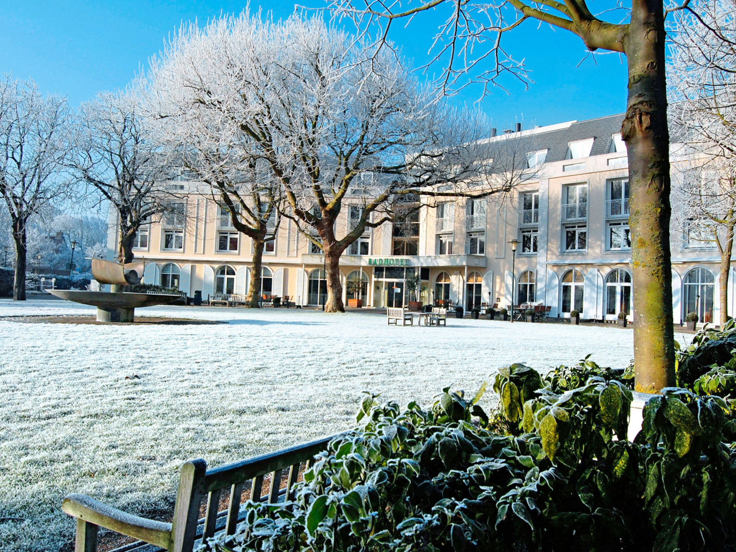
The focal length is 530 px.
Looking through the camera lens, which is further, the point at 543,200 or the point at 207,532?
the point at 543,200

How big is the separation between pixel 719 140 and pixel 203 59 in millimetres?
18941

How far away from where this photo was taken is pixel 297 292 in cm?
4491

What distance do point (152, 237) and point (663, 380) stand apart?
4673cm

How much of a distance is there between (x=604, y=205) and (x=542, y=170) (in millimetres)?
4832

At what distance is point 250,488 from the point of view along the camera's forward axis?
379cm

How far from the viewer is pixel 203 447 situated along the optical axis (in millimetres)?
3914

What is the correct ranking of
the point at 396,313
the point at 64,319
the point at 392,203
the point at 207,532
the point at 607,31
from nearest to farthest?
the point at 207,532 → the point at 607,31 → the point at 64,319 → the point at 396,313 → the point at 392,203

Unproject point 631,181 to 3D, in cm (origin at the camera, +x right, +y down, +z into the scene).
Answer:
(145, -52, 293)

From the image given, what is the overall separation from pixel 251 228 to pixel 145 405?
80.0 feet

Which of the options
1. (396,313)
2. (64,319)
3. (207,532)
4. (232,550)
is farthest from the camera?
(396,313)

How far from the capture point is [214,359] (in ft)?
27.0

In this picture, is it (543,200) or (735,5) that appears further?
(543,200)

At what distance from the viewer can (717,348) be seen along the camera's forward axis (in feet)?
11.7

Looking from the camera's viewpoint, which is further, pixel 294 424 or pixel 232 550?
pixel 294 424

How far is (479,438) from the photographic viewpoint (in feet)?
5.66

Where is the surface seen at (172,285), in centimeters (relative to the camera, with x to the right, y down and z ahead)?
(-1659, 80, 4522)

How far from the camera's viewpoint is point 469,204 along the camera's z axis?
3991cm

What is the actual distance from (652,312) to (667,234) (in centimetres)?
41

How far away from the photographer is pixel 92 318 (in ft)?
52.4

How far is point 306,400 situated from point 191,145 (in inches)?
811

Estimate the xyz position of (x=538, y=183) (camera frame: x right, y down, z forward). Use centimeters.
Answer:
(1155, -626, 3597)

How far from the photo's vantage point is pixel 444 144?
80.7 ft
